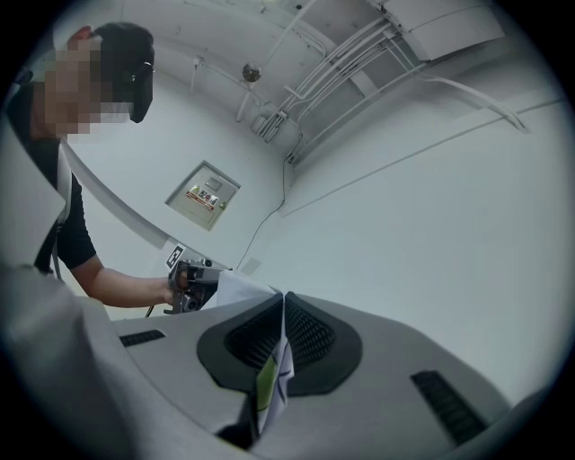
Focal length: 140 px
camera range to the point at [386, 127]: 72.6cm
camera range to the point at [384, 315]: 29.4cm
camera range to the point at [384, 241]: 42.4cm
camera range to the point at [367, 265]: 43.1cm
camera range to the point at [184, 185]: 109.2cm
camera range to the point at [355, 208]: 63.4cm
